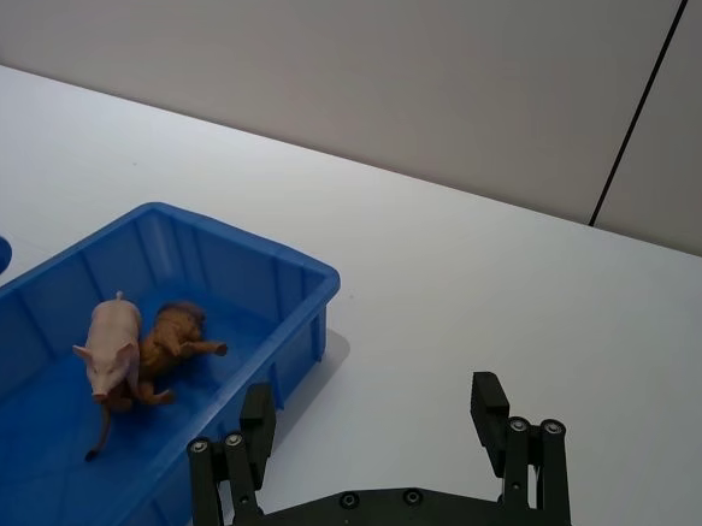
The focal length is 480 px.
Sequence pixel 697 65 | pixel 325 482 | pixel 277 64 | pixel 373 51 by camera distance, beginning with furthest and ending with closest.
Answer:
1. pixel 277 64
2. pixel 373 51
3. pixel 697 65
4. pixel 325 482

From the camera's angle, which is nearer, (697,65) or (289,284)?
(289,284)

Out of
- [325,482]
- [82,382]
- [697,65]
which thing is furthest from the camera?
[697,65]

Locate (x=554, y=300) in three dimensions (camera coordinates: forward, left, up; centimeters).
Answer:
(40.8, -17.7, -3.3)

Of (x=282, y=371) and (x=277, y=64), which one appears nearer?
(x=282, y=371)

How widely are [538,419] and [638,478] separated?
0.065 meters

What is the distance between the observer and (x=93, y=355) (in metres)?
0.270

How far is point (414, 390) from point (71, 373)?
0.241 metres

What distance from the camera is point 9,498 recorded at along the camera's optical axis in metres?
0.267

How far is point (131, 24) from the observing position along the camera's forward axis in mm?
646

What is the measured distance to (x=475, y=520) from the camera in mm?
107

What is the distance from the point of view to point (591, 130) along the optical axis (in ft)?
1.481

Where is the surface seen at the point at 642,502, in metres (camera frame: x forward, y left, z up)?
(0.274, -0.173, -0.143)

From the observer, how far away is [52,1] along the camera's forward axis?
2.266 ft

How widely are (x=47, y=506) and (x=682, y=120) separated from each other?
55.1 cm

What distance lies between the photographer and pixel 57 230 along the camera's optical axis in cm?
46.7

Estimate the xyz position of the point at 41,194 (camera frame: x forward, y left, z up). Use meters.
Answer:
(0.515, 0.334, 0.074)

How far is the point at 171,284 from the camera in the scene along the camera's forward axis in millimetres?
405

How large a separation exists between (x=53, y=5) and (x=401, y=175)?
1.874ft

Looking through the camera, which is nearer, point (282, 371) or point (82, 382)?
point (282, 371)

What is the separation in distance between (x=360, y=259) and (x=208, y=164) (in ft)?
0.830

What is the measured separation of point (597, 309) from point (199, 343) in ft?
1.062

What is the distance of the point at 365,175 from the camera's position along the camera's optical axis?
570mm
